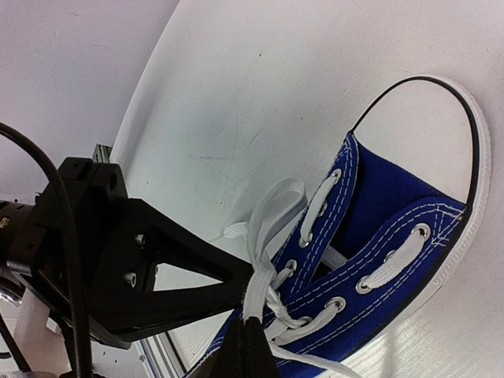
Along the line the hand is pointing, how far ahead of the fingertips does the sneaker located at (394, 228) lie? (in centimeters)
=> 2.3 cm
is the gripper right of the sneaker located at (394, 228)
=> no
